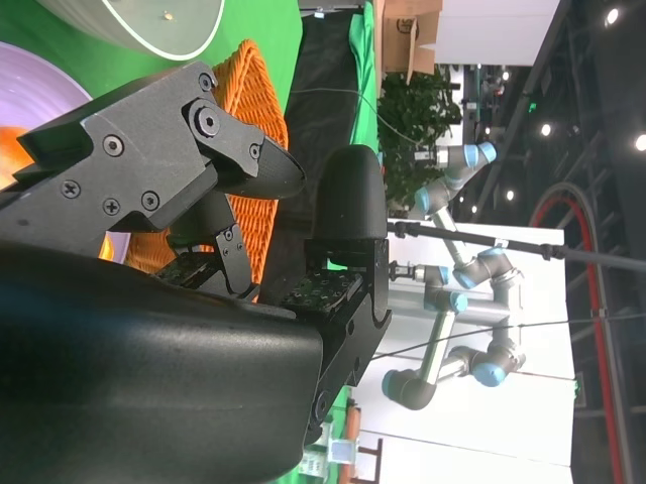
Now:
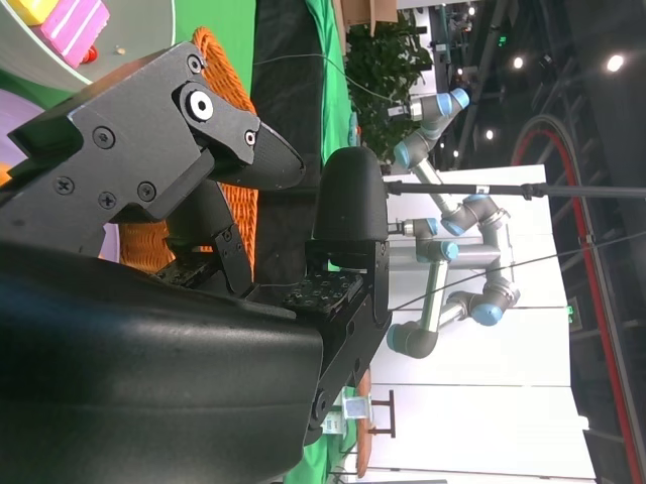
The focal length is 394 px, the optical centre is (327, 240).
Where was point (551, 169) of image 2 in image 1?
[570, 237]
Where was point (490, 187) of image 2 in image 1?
[508, 241]
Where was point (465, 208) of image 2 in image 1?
[479, 262]
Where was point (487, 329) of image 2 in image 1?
[487, 390]
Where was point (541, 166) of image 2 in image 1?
[560, 231]
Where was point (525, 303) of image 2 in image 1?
[530, 369]
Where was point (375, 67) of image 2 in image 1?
[406, 114]
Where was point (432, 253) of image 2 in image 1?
[440, 302]
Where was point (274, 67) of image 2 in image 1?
[309, 97]
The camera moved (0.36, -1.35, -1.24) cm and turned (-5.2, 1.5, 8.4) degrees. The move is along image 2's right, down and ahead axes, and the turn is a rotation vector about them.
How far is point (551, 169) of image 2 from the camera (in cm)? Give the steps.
Match in image 1: (570, 237)
Lens distortion: small
With the camera's turn undone = (570, 237) rotated by (5.2, -1.5, -8.4) degrees = (552, 167)
Shift in y = 167 - 169 = -2 px, too small to triangulate
Depth by eye: about 483.0 cm
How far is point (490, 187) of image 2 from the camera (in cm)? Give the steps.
Match in image 1: (508, 241)
Lens distortion: small
With the camera's turn undone = (508, 241) rotated by (5.2, -1.5, -8.4) degrees = (492, 180)
Shift in y = 180 - 187 = -7 px, too small to triangulate
Depth by eye: about 94.1 cm
